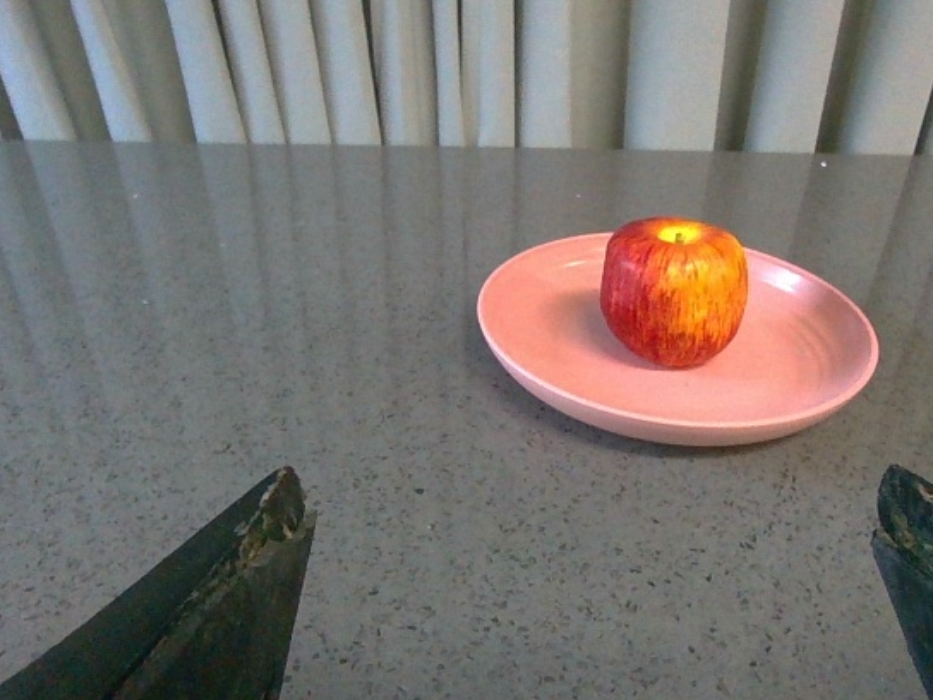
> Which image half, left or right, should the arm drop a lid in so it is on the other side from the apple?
left
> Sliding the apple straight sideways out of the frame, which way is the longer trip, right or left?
left
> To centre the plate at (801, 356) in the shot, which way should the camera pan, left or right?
right
